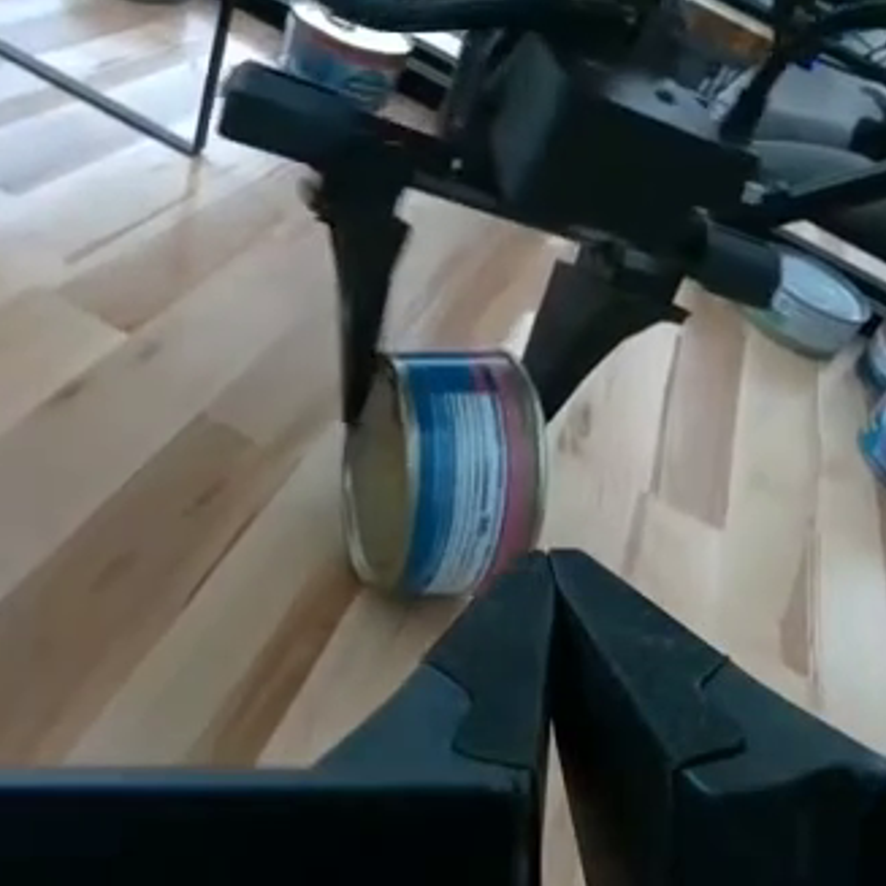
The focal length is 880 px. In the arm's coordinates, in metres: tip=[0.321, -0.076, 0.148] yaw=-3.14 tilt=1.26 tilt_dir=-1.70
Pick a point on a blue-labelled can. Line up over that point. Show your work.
Blue-labelled can: pixel (448, 434)
Where the gripper would land: below the picture
Offset right in the picture ≈ 0.013 m
Offset up in the picture ≈ 0.130 m
Picture right, in the arm's axes = (cos(yaw), sin(yaw)) = (cos(-3.14), sin(-3.14)) = (-1.000, -0.002)
Picture up, in the arm's axes = (-sin(yaw), cos(yaw)) = (0.002, -1.000)
Move = offset right × picture right + offset up × picture up = 0.013 × (-1.000, -0.002) + 0.130 × (0.002, -1.000) = (-0.013, -0.130) m
Target = tip + move = (0.321, -0.076) + (-0.013, -0.130) = (0.308, -0.206) m
Length of the move = √((-0.013)² + (-0.130)²) = 0.131 m
Already lined up (within 0.02 m)? 0.131 ≥ 0.02, so no
